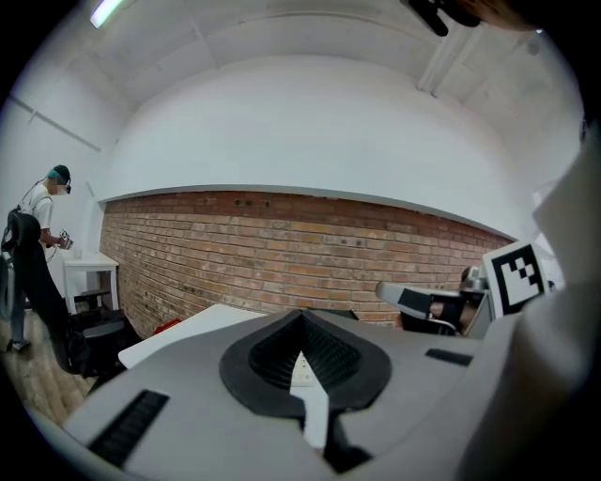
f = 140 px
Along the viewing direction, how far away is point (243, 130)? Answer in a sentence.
Its depth is about 27.6 inches.

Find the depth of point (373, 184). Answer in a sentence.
I'd estimate 25.1 inches.

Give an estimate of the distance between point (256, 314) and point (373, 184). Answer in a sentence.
It comes to 36.1 inches.

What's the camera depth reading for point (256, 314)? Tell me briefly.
Roughly 28.1 inches from the viewpoint.

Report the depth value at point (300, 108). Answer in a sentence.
The depth is 27.5 inches.

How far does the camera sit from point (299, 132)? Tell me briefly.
Roughly 26.7 inches from the viewpoint.

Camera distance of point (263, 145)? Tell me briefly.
26.8 inches from the camera.

